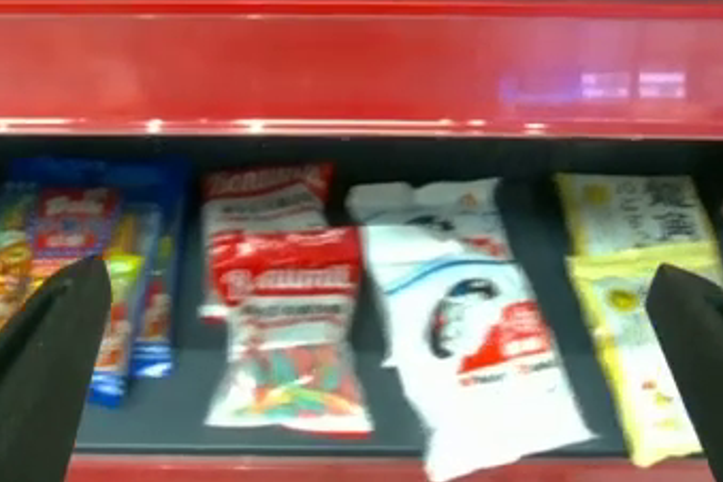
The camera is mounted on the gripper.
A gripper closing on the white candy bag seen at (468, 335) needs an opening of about 0.118 meters.
